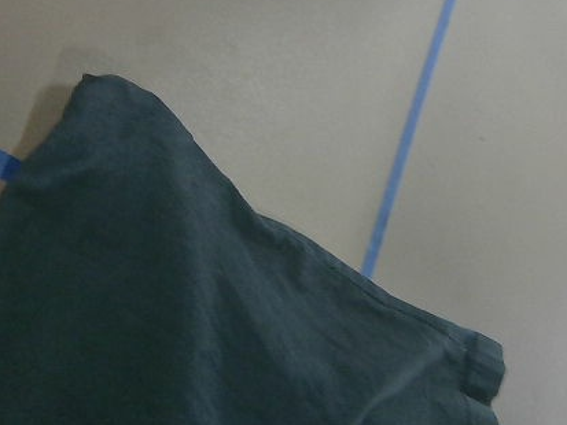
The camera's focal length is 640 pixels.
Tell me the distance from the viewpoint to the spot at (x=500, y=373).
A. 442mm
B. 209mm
A.

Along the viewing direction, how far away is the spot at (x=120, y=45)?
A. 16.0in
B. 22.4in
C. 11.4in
C.

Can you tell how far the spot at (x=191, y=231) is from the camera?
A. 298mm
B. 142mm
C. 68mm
A.

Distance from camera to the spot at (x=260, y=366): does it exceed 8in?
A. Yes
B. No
A.

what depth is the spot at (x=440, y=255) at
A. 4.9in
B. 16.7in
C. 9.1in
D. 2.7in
B.

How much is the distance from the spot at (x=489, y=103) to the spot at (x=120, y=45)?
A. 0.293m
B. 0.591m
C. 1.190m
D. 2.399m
A.

